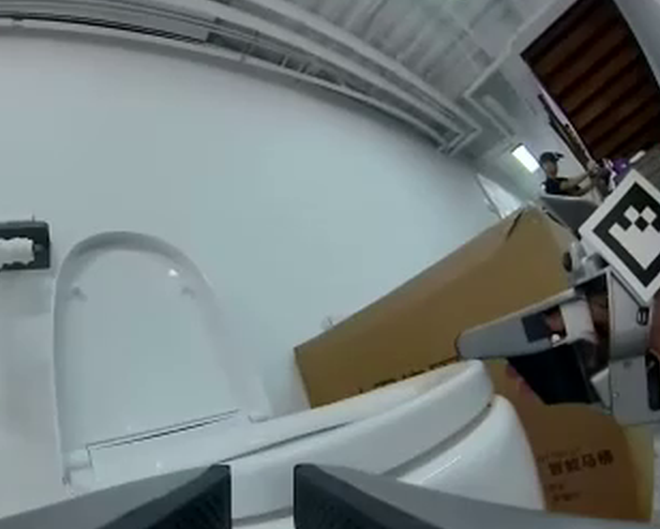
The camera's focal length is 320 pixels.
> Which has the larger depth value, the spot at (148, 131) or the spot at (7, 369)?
spot at (148, 131)
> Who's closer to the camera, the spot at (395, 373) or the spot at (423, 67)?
spot at (395, 373)
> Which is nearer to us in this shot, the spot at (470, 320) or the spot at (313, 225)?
spot at (470, 320)
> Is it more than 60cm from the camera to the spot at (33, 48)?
Yes
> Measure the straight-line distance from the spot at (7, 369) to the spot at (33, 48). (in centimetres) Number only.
177.6
